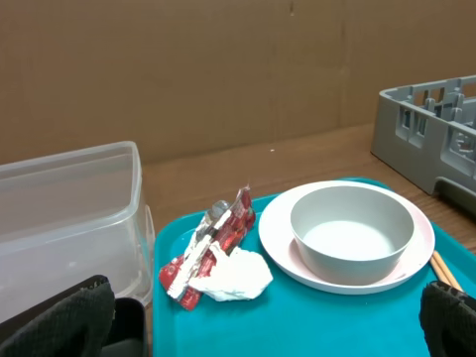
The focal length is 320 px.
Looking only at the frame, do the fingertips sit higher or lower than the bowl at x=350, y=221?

lower

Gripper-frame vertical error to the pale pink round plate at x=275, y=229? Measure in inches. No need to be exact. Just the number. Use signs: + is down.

6

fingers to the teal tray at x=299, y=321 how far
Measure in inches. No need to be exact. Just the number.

8

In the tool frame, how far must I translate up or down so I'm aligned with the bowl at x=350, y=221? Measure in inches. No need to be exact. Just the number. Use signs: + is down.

5

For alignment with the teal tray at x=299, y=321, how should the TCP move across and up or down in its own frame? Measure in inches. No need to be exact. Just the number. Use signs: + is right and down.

[1, 6]

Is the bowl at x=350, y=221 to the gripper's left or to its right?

right

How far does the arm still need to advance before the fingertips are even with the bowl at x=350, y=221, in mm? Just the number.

246

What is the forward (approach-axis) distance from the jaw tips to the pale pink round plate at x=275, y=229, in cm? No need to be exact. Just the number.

23

